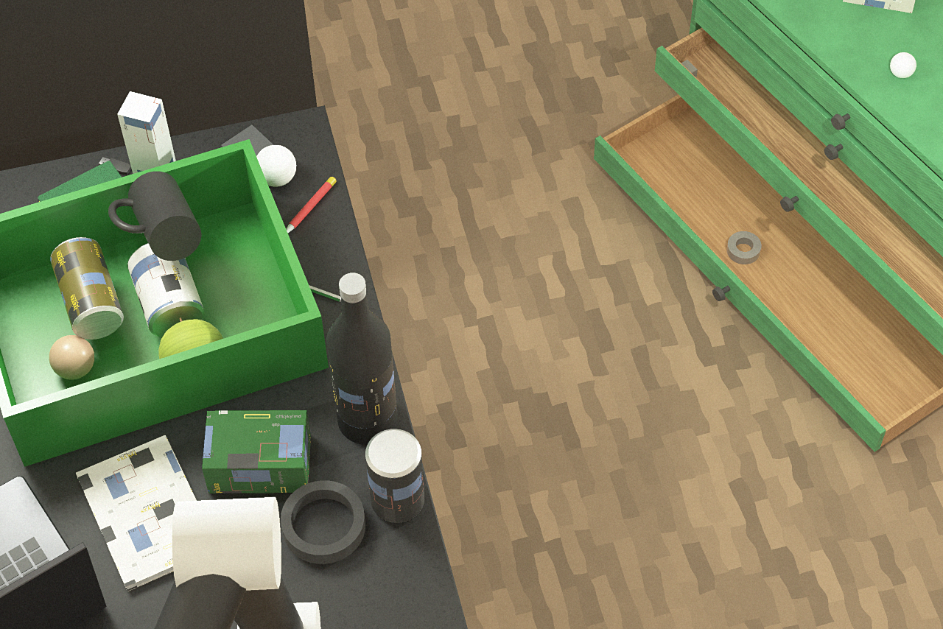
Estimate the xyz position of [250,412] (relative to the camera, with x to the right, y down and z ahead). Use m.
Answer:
(-0.272, 0.120, 2.338)

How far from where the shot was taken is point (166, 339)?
2.382 metres

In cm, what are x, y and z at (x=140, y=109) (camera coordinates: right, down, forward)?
(-42.7, -26.4, 245.1)

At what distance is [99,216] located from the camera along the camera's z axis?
2497 mm

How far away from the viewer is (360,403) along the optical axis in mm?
2300

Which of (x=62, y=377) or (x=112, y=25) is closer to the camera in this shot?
(x=62, y=377)

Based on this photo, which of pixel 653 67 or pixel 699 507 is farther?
pixel 653 67

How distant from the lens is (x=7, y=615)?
210.0 centimetres

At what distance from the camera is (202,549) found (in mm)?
1637

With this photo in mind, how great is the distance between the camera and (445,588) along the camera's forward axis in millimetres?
2273

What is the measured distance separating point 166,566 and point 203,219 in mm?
522

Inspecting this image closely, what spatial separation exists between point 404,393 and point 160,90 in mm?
760

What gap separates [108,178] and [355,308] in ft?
1.879

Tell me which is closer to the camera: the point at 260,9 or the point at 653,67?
the point at 260,9

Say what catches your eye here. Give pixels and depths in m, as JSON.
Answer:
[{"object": "book", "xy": [138, 507], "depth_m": 2.324}]

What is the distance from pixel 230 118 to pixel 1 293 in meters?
0.580

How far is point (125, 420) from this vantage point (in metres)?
2.372

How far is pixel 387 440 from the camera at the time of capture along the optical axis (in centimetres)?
224.6
